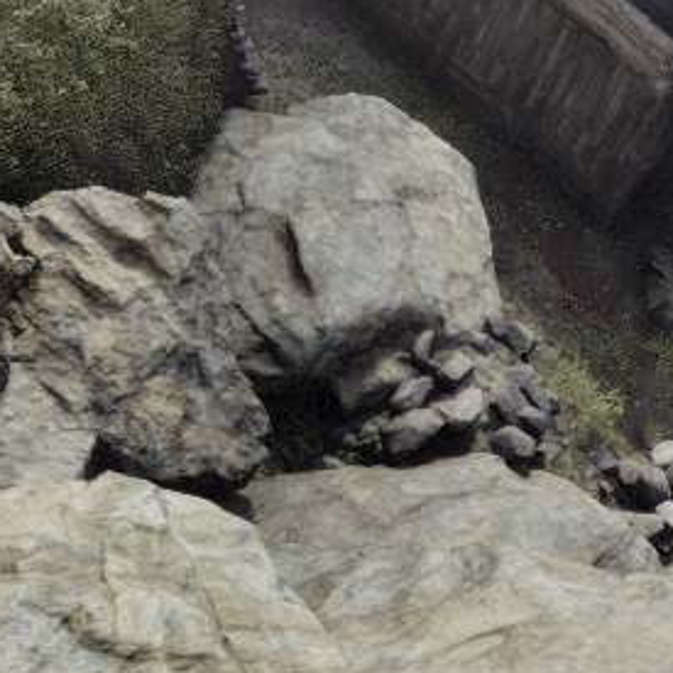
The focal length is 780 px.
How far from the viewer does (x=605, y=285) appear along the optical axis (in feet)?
47.2

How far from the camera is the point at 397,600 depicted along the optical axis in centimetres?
749

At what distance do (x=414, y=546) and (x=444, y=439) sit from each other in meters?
3.05

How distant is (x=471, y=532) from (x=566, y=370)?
4.33 metres

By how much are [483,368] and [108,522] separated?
22.8 ft

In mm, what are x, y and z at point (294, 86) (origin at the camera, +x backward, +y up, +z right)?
(-15116, 4803, -706)

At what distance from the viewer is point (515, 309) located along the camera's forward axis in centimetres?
1331

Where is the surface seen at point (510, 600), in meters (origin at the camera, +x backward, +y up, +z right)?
(-6.86, -2.29, 1.55)

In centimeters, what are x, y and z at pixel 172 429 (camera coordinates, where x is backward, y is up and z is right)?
(-867, -92, -158)

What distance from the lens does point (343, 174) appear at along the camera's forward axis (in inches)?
485

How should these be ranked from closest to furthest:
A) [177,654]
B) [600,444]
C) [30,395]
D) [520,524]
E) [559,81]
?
[177,654] → [30,395] → [520,524] → [600,444] → [559,81]

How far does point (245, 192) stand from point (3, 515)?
6955 millimetres

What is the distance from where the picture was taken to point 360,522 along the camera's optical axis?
30.0 ft

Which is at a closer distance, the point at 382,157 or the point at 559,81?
the point at 382,157

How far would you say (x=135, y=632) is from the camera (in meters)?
5.13

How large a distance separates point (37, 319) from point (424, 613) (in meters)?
4.82

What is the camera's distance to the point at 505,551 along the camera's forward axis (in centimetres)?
745

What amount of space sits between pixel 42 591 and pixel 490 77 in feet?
44.9

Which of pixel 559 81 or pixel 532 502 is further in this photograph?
pixel 559 81

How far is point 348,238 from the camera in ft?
37.7

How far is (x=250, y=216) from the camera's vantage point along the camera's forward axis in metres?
11.8

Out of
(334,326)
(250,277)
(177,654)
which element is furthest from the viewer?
(250,277)

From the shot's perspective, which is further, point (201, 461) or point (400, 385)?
point (400, 385)
